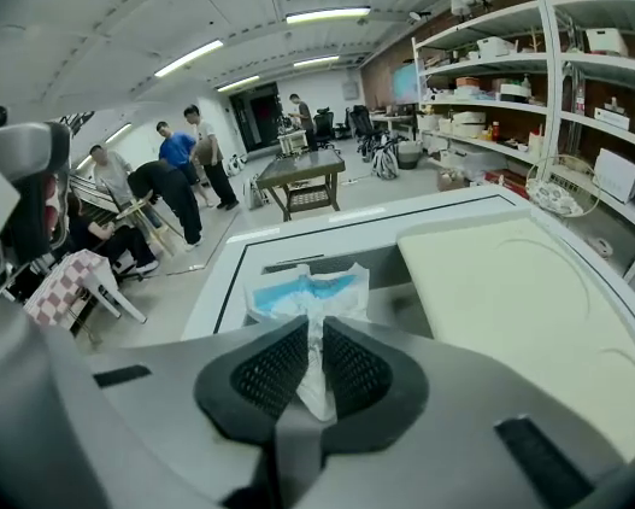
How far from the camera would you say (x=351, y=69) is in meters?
3.763

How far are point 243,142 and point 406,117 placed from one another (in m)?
4.634

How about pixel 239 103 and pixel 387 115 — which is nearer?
pixel 387 115

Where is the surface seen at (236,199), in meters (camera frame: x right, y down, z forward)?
(-1.318, -0.868, 2.722)

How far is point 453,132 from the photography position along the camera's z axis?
155.4 cm

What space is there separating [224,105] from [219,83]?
2.211 feet

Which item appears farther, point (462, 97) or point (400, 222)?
point (462, 97)

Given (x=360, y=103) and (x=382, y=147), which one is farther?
(x=360, y=103)

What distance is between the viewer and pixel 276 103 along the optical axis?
165.63 inches

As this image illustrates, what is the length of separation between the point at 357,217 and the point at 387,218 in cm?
5.4

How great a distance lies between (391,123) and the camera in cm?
306.1

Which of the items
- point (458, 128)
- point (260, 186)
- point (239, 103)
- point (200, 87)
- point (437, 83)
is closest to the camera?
point (260, 186)

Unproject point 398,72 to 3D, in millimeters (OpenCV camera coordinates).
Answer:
(1529, -3332, 2239)

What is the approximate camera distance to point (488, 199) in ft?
0.886

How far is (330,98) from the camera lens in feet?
13.897

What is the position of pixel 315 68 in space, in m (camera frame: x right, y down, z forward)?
(-0.085, -5.308, 3.656)

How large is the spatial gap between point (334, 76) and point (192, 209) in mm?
5527

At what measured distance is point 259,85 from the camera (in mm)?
3818

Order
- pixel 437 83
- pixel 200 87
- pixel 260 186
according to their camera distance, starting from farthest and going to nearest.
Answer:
pixel 200 87
pixel 437 83
pixel 260 186

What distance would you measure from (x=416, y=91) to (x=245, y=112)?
4711 millimetres

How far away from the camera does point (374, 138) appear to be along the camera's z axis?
137.21 inches

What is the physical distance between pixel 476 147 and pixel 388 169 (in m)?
1.187

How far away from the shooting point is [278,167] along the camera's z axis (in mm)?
1390
